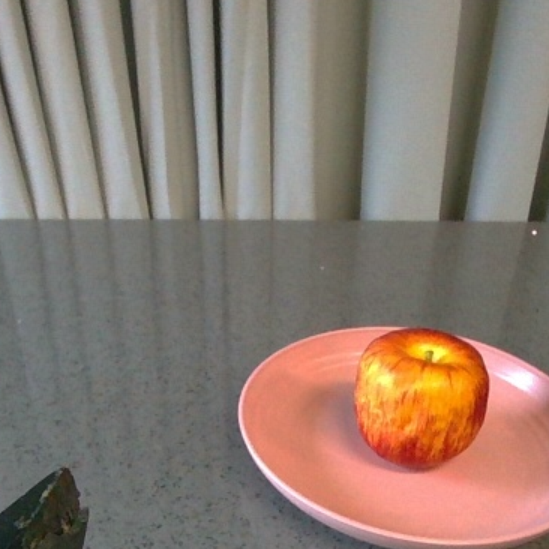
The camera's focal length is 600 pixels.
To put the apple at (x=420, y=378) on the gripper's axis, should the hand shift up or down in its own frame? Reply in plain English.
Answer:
In the tool frame, pointing straight at the apple at (x=420, y=378) requires the gripper to move down.
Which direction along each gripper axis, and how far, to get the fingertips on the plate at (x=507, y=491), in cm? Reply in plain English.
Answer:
11.7 cm right, 14.9 cm down and 15.4 cm forward to get there.
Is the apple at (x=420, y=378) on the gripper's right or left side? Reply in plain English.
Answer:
Confirmed: right.
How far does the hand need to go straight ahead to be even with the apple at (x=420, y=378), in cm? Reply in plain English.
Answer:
Around 16.8 cm forward.
